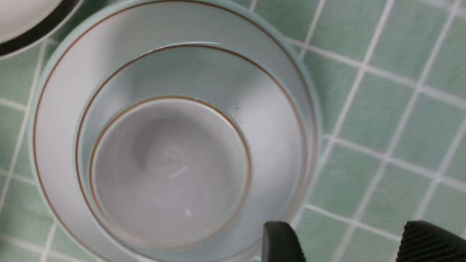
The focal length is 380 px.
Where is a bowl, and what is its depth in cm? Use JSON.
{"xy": [277, 121], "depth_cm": 23.0}
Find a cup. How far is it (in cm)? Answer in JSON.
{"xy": [168, 171], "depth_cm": 24.5}
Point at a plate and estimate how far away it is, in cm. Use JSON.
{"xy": [51, 138], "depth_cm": 23.0}
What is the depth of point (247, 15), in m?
0.22
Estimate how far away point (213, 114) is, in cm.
23.3
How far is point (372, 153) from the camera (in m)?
0.25
